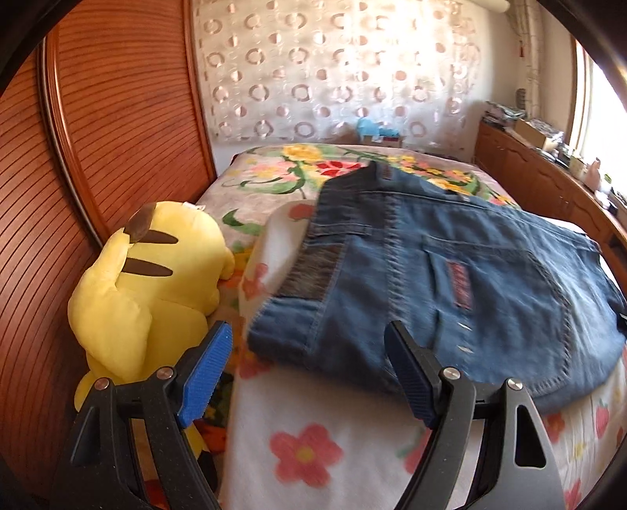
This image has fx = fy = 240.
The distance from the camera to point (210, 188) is 844 mm.
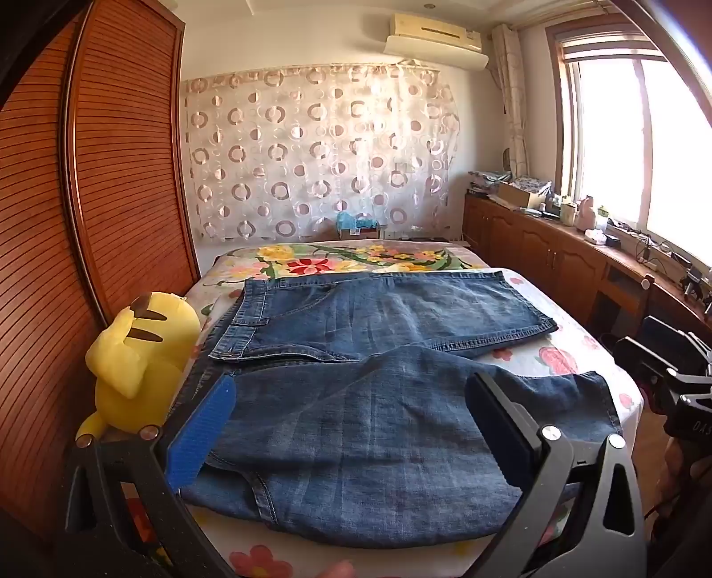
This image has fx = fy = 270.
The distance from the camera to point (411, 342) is 371 mm.
